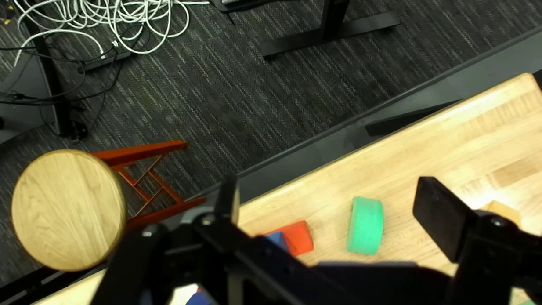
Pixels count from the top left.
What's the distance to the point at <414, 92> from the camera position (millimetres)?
1385 millimetres
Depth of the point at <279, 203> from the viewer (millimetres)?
495 millimetres
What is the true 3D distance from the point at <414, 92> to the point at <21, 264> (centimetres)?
211.6 centimetres
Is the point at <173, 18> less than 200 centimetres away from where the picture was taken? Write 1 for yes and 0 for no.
1
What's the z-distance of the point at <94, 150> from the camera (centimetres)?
157.8 centimetres
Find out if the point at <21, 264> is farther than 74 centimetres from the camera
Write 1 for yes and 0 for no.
1
